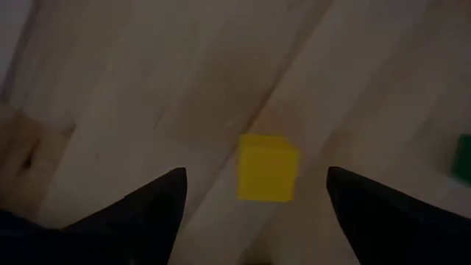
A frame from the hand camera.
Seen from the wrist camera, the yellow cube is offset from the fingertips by 0.6 centimetres right.
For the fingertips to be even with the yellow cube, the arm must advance 1.1 centimetres.
